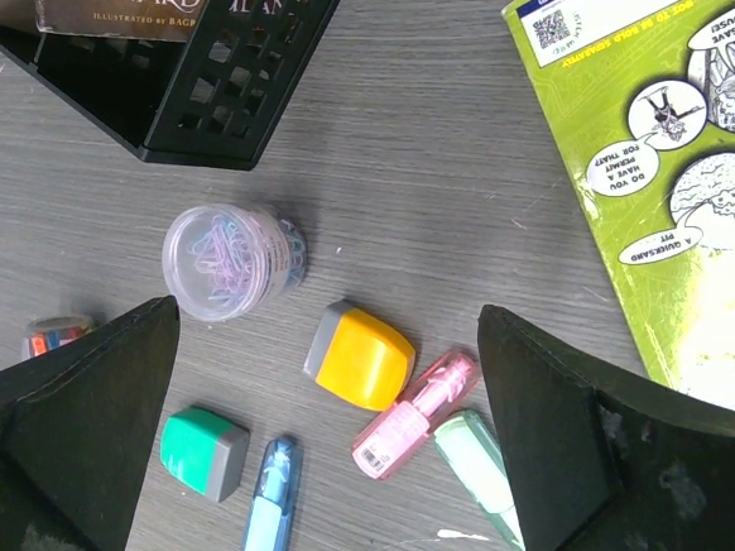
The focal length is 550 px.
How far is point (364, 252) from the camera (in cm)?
29.8
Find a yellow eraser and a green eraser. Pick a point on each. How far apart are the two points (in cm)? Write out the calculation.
Yellow eraser: pixel (360, 360), depth: about 27.8 cm
Green eraser: pixel (203, 440), depth: about 32.8 cm
Offset in the image plane: about 10.9 cm
Depth offset = 32.8 - 27.8 = 5.0 cm
Total distance = sqrt(offset in the image plane^2 + depth offset^2) = sqrt(10.9^2 + 5.0^2) = 12.0 cm
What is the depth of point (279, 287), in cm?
29.2
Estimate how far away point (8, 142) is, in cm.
41.3
